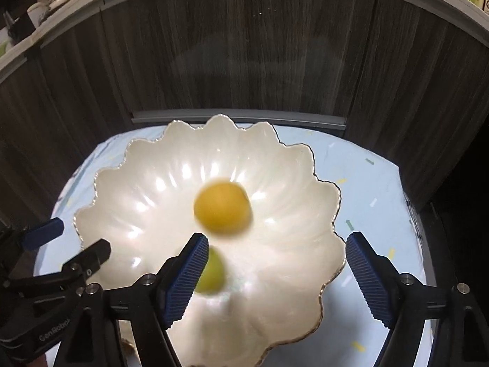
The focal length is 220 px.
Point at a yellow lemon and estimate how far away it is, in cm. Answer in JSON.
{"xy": [222, 206], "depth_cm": 21.2}
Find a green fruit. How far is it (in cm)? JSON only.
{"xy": [212, 282], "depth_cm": 18.0}
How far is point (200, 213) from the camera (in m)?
0.218
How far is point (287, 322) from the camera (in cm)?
14.3
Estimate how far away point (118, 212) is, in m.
0.211
